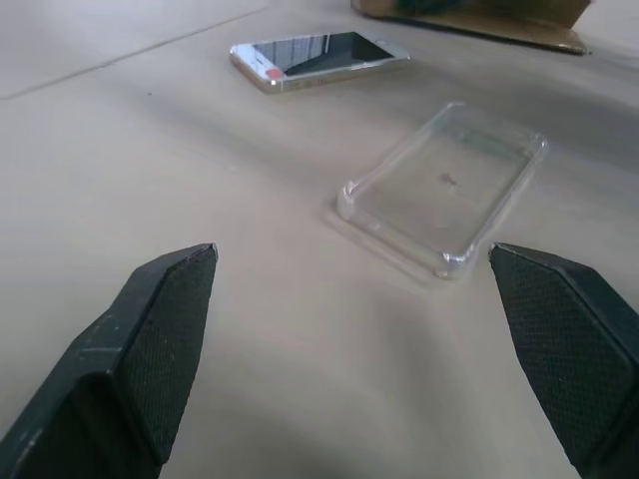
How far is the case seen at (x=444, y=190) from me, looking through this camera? I'd estimate 7.1 inches.
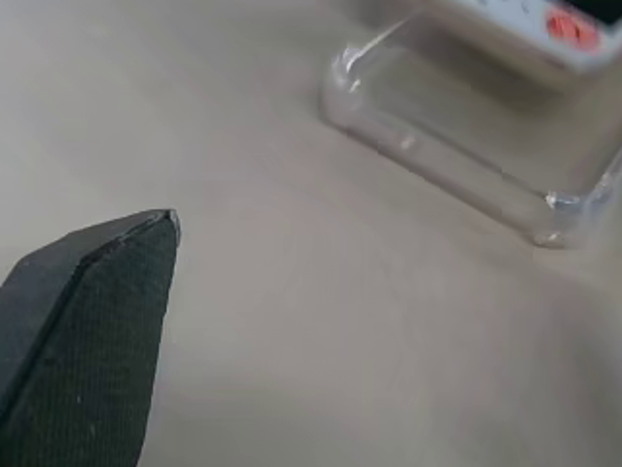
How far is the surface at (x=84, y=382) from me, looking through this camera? I'd estimate 2.9 inches.
